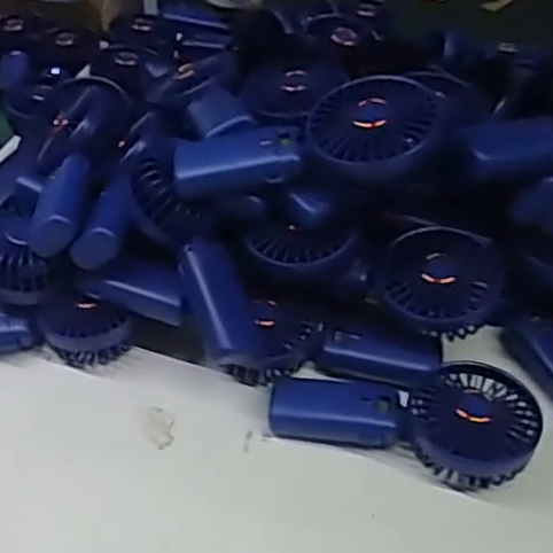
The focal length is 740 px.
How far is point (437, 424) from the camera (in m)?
0.503
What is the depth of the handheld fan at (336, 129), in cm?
50.6
